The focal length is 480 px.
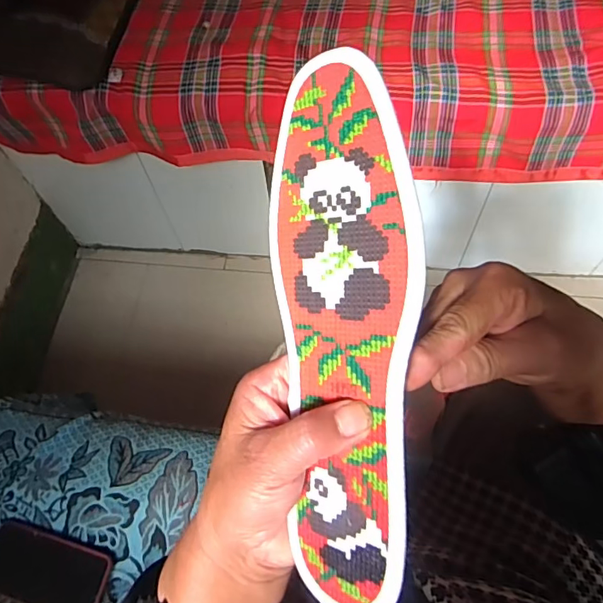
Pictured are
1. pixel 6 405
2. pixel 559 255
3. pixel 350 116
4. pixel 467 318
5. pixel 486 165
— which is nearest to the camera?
pixel 350 116

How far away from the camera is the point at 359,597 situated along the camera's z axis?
0.209 meters

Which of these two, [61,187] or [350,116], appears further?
[61,187]

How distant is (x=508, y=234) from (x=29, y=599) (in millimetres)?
1070

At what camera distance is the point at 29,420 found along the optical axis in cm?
71.2

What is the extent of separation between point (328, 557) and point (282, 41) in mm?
826

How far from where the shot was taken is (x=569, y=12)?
81.9 cm

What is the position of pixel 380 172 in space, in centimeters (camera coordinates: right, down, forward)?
(3.2, -5.3, 19.5)

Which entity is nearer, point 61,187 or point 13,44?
point 13,44

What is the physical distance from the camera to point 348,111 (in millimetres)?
203

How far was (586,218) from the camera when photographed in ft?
3.365

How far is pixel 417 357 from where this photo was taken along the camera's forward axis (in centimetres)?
21.1

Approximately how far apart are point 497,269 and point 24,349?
119.9cm

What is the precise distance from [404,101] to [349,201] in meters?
0.628

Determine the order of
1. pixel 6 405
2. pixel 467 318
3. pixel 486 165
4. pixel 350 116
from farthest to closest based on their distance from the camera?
pixel 486 165 > pixel 6 405 > pixel 467 318 > pixel 350 116

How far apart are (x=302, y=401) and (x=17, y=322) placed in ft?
3.666

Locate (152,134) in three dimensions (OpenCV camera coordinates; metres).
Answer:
(-0.265, -0.296, 0.833)

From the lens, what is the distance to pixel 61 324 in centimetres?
125.9

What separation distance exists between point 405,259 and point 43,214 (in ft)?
3.974

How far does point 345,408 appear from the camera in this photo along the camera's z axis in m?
0.206

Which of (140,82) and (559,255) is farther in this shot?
(559,255)

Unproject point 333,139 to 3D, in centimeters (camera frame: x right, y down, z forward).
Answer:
(1.4, -7.1, 20.9)

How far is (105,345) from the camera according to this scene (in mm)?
1255
